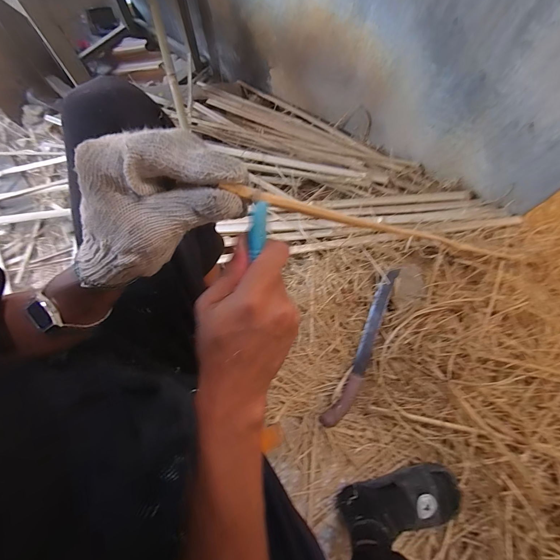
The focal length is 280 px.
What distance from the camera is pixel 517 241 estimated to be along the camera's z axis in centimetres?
70.7

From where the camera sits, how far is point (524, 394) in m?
0.57

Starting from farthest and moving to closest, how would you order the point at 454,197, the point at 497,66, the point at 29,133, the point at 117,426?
the point at 29,133 > the point at 454,197 > the point at 497,66 > the point at 117,426

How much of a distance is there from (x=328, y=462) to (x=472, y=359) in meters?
0.40

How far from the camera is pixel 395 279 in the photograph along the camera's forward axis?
27.97 inches

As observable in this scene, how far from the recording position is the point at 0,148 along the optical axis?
962mm

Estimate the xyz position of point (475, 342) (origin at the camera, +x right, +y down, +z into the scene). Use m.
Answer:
(0.425, 0.133, 0.596)

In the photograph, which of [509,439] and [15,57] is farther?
[15,57]

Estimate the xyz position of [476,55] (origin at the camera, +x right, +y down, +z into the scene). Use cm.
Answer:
(41.2, -47.0, 56.0)

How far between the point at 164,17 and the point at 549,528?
5.709ft

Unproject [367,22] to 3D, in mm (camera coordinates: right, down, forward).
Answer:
(209, -608, 638)

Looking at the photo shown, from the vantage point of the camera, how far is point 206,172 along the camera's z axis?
161mm

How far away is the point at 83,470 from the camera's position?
293mm

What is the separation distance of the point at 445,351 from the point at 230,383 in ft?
1.89

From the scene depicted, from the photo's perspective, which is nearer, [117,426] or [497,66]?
[117,426]

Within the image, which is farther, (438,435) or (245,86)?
(245,86)

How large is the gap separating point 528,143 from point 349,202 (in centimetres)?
42.3

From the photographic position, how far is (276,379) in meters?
0.68

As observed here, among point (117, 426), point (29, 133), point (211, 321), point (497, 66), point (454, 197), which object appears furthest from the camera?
point (29, 133)

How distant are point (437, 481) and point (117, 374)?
63.2 cm

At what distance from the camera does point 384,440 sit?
2.117ft

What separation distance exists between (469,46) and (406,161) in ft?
1.02

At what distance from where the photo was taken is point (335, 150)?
2.884 ft
